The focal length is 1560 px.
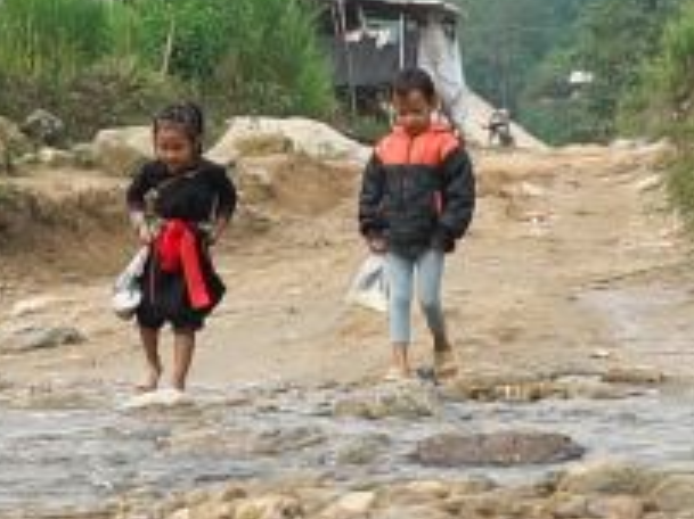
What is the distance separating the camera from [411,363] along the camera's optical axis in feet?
25.3

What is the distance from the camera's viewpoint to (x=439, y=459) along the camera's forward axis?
5.08 m

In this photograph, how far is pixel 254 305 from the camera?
1058cm

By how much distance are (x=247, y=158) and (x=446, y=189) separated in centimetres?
878

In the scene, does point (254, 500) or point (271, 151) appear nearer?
point (254, 500)

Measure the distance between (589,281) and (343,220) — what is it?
4545 mm

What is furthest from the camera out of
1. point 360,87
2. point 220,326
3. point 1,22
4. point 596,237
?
point 360,87

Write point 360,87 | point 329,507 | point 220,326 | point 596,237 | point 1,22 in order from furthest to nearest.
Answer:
1. point 360,87
2. point 1,22
3. point 596,237
4. point 220,326
5. point 329,507

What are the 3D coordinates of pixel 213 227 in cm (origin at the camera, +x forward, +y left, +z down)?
(734, 63, -15)

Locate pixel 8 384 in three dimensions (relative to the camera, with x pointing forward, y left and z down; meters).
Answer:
(7.88, 1.70, 0.62)

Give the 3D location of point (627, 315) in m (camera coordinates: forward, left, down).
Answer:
(9.34, -1.67, 0.33)

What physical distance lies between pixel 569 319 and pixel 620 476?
16.2 ft

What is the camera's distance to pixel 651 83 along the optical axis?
33897 millimetres

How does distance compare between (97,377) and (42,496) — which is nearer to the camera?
(42,496)

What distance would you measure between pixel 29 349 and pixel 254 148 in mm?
7803

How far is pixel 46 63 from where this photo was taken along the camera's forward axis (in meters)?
19.4

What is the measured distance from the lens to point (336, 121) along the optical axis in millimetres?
25960

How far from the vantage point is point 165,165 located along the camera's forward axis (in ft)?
24.0

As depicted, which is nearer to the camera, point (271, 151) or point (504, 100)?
point (271, 151)

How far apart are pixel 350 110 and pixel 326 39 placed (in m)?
5.66

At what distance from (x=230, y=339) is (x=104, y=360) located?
3.29 feet

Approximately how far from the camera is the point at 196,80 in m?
22.8

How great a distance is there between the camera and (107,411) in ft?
22.7
